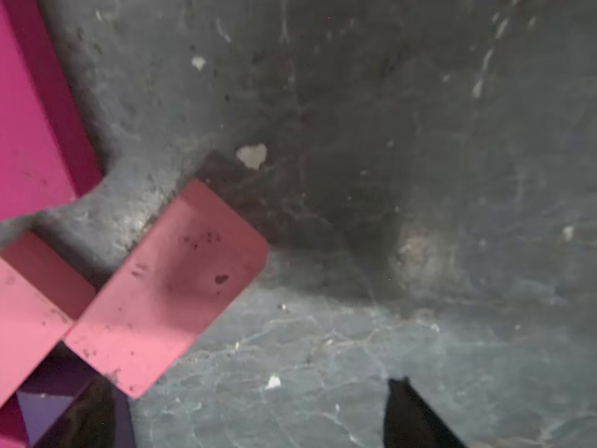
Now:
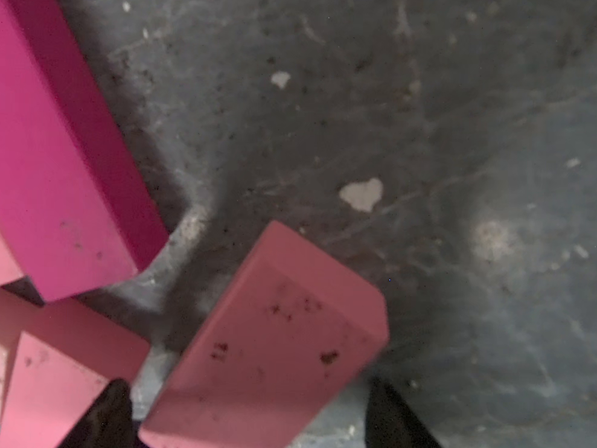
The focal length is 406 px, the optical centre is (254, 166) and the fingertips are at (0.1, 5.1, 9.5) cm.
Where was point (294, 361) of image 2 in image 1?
[196, 281]
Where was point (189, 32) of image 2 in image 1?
[132, 18]
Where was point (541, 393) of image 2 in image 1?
[370, 313]
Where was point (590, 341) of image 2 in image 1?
[400, 273]
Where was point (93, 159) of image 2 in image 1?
[48, 105]
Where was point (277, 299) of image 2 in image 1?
[187, 231]
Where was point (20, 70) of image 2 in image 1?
out of view
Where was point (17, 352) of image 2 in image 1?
out of view
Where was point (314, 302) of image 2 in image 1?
[214, 235]
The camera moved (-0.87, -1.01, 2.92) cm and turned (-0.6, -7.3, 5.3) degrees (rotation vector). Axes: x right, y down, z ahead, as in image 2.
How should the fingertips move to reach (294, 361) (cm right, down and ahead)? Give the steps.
Match in image 1: (196, 281)
Lens distortion: small
Corrected for the turn = (196, 281) rotated by (0.6, 7.3, -5.3) degrees = (259, 278)
Shift in y = 278 - 361 = -83 px
Pixels from centre = 278 - 166 = 112 px
Depth = (focal length * move down - pixels from centre * move ahead) / shift = (406 * (-1.01) - 112 * 2.92) / (-83) = (-410.06 - 327.04) / (-83) = -737.1 / (-83) = 8.9 cm
Right of the camera ≈ 0.9 cm
Down from the camera ≈ 4.0 cm
From the fingertips = (right, down, depth) - fingertips = (0.9, 4.0, 8.9) - (0.1, 5.1, 9.5) = (0.8, -1.1, -0.6) cm
If I closed now, would that point be between the fingertips? maybe
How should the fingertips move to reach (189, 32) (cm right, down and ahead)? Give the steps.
Match in image 1: (132, 18)
Lens distortion: small, but non-square pixels can throw off triangulation
Estimated depth ≈ 8.2 cm
Right of the camera ≈ -1.3 cm
Down from the camera ≈ -2.5 cm
From the fingertips = (right, down, depth) - fingertips = (-1.3, -2.5, 8.2) - (0.1, 5.1, 9.5) = (-1.4, -7.6, -1.3) cm
If I closed now, would that point be between the fingertips? no
